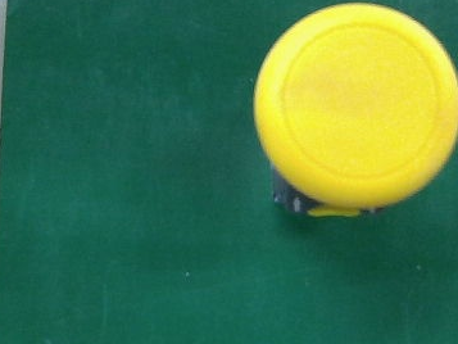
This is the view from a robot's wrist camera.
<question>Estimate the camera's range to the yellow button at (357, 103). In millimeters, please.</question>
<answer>128 millimeters.</answer>
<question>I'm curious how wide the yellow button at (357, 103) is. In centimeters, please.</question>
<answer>4.6 centimeters.</answer>
